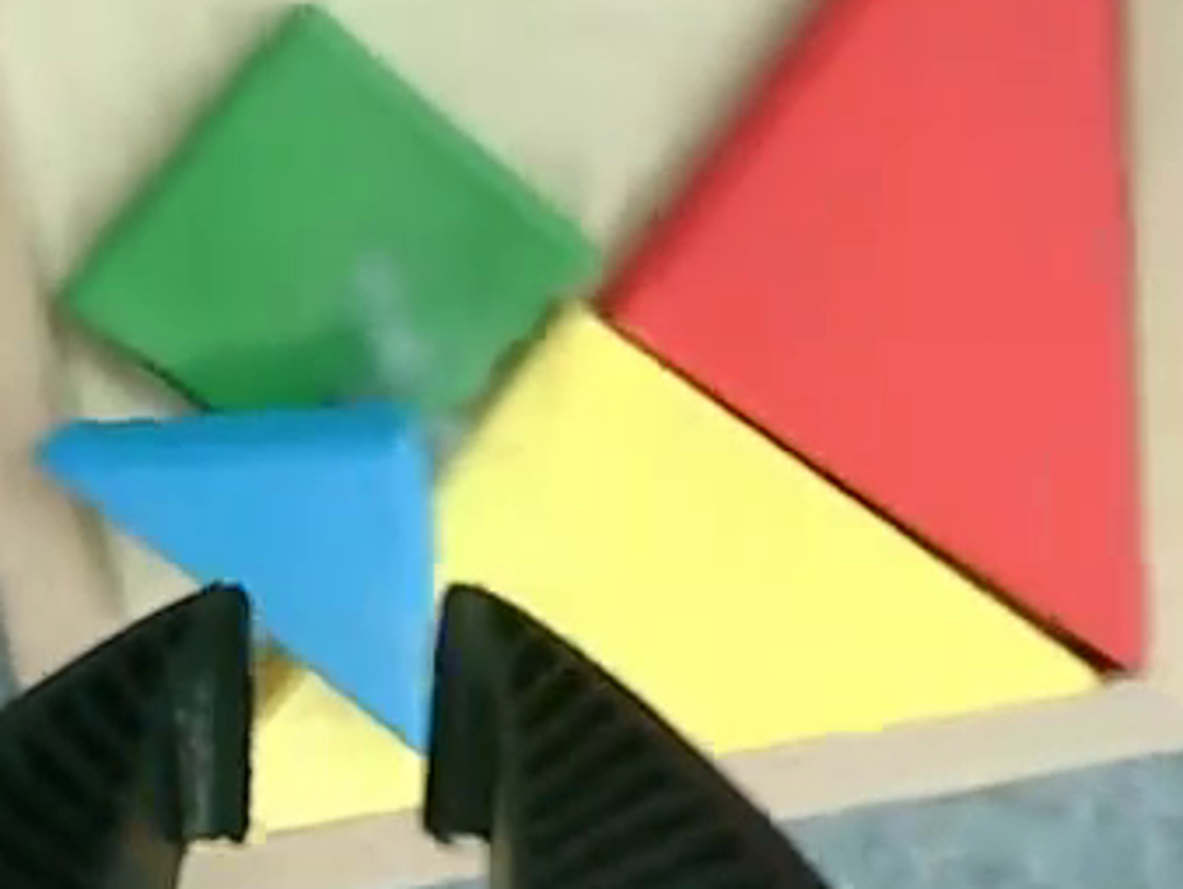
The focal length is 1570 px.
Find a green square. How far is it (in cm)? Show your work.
Position in the image: (327, 250)
Opposite edges: (180, 147), (473, 397)
Apparent size = √((473 - 180)² + (397 - 147)²) = 385 px
True size ≈ 3.6 cm
Distance from the camera = focal length × true size / apparent size = 1570 × 3.6 / 385 = 14.7 cm
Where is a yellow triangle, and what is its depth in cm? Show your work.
Position in the image: (754, 603)
Opposite edges: (483, 419), (909, 720)
Apparent size = √((909 - 483)² + (720 - 419)²) = 522 px
True size ≈ 5.4 cm
Distance from the camera = focal length × true size / apparent size = 1570 × 5.4 / 522 = 16.2 cm
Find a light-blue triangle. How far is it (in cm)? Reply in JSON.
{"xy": [295, 505], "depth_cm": 14.3}
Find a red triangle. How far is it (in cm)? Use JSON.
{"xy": [887, 271], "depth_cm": 14.7}
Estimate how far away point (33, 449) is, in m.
0.150
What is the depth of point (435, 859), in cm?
16.1
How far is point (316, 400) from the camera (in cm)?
14.8
